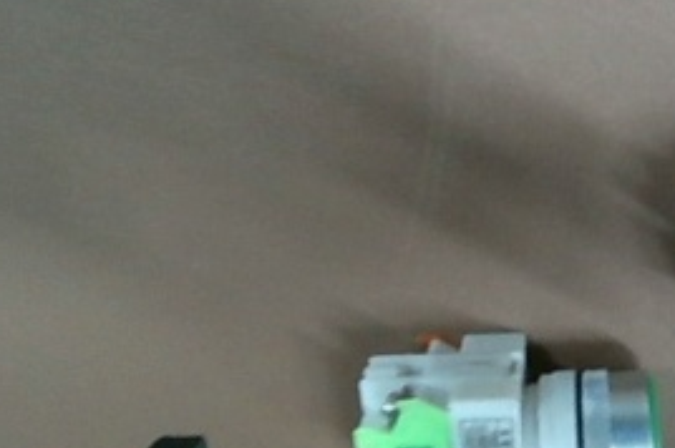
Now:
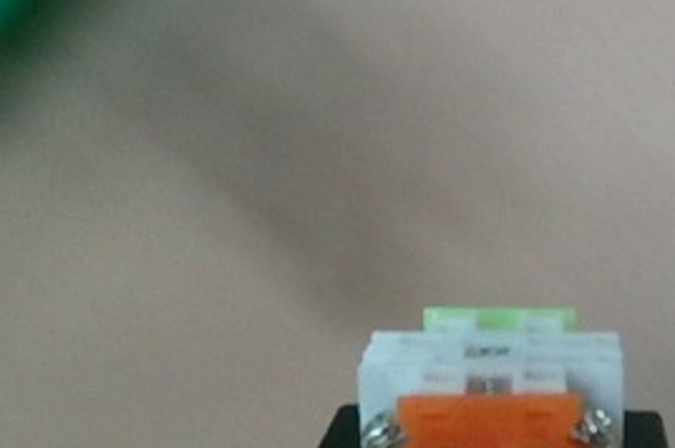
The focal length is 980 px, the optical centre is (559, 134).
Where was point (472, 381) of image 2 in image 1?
moved
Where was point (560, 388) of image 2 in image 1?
moved
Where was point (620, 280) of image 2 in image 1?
out of view
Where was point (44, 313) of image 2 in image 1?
out of view
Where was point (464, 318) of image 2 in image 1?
moved
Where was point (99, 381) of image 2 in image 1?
out of view
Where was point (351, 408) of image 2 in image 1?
on the gripper
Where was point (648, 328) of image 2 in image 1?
out of view
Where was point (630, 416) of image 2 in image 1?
on the gripper
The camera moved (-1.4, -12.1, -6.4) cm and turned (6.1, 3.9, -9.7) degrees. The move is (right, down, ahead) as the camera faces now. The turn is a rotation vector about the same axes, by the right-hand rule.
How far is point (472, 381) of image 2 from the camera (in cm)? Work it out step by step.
Same point in image 1: it moved, so can't triangulate
Depth ≈ 12.7 cm
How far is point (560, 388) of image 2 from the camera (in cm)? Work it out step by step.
Same point in image 1: it moved, so can't triangulate
Depth ≈ 12.5 cm
